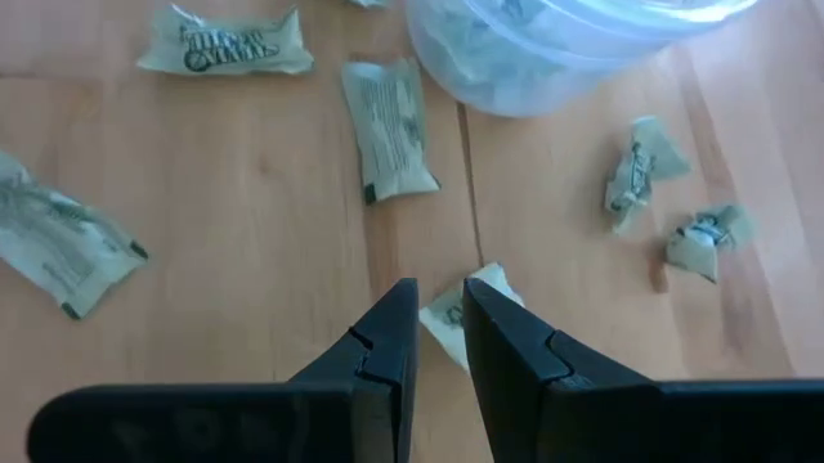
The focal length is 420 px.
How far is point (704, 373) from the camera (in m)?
0.18
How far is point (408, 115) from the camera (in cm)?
16.4
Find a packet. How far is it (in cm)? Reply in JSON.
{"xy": [201, 46], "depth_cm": 14.8}
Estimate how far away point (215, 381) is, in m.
0.14
